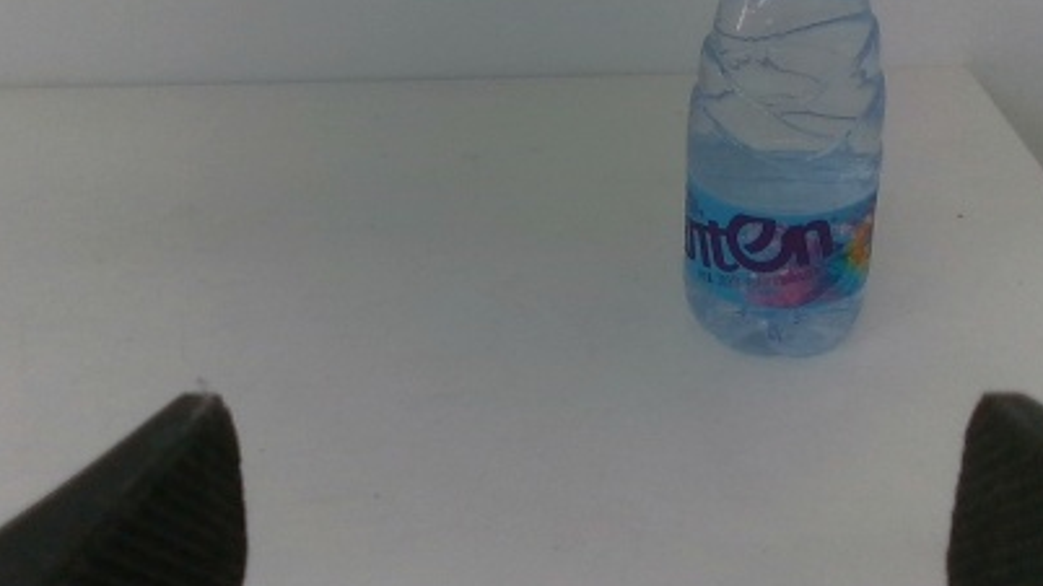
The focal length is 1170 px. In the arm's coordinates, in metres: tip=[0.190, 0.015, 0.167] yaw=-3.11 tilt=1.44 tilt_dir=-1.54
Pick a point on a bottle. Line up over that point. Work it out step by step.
Bottle: pixel (787, 89)
Where the gripper would land: below the image
Gap right in the image ≈ 0.070 m
Gap up in the image ≈ 0.245 m
Image right, in the arm's axes = (cos(yaw), sin(yaw)) = (cos(-3.11), sin(-3.11)) = (-1.000, -0.032)
Image up, in the arm's axes = (-sin(yaw), cos(yaw)) = (0.032, -1.000)
Move = gap right × image right + gap up × image up = 0.070 × (-1.000, -0.032) + 0.245 × (0.032, -1.000) = (-0.062, -0.247) m
New position = tip + move = (0.190, 0.015) + (-0.062, -0.247) = (0.128, -0.232) m
Length of the move = √((-0.062)² + (-0.247)²) = 0.255 m
Already lined up (within 0.02 m)? 0.255 ≥ 0.02, so no
